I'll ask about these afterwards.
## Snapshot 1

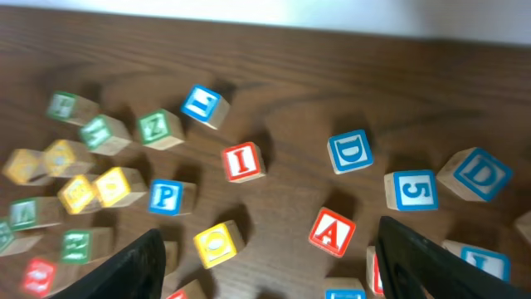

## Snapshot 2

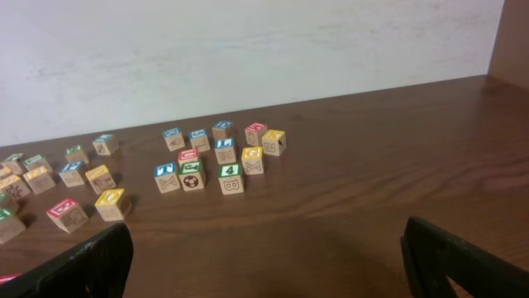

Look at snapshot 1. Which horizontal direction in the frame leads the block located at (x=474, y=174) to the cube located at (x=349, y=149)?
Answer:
Left
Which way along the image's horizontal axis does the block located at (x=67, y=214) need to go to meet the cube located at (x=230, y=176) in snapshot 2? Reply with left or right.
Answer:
Right
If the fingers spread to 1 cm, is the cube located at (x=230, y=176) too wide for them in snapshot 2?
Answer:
Yes
